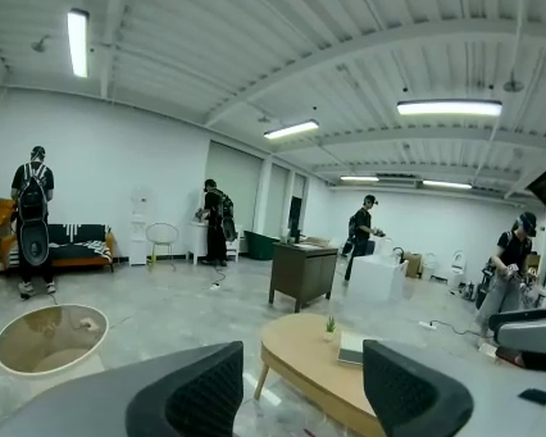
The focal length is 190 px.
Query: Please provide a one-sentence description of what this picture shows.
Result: A wide-angle view shows a large white room in which four people wearing dark clothing and headgear stand at separate spots among assorted furniture, with dark gripper jaws in the foreground.
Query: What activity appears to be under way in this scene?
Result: People working at separate stations, possibly recording demonstrations
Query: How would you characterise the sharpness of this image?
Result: Somewhat soft, with limited fine detail
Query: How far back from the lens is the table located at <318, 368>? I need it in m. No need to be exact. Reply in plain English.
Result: Around 0.6 meters.
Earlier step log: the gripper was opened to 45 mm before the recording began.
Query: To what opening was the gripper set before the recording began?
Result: 45 mm
